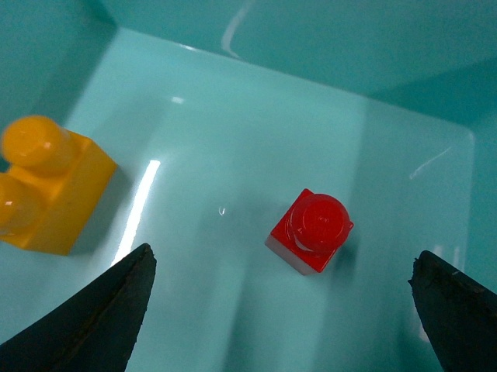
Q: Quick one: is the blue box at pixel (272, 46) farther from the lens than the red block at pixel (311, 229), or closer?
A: farther
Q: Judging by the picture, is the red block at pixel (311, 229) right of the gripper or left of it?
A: right
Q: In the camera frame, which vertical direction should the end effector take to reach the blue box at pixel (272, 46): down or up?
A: up
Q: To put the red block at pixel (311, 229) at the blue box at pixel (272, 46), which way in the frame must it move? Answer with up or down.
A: up
